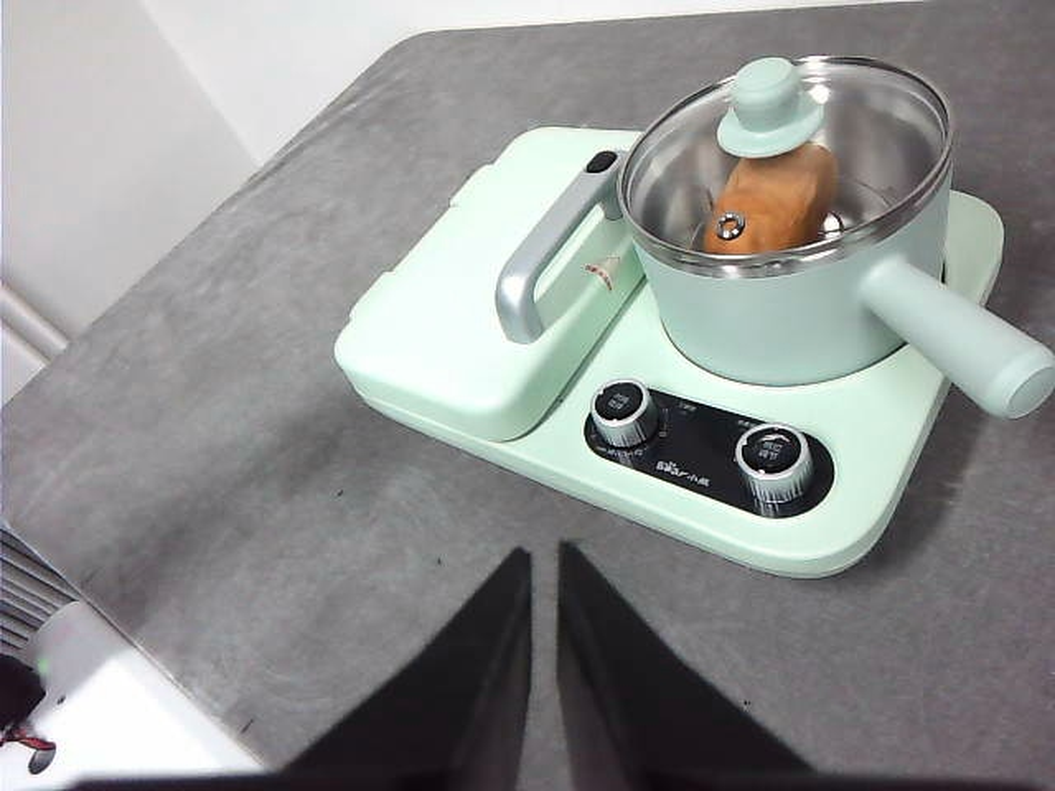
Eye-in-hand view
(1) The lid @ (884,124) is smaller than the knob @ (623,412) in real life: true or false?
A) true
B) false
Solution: B)
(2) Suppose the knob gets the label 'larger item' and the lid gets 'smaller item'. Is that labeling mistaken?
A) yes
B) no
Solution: A)
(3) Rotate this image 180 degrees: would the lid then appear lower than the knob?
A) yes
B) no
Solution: A)
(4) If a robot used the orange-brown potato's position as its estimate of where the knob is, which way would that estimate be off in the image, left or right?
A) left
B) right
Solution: B)
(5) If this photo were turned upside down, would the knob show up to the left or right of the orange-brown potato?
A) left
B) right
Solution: B)
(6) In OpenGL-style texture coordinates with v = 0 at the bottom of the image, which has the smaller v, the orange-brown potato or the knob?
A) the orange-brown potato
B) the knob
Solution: B)
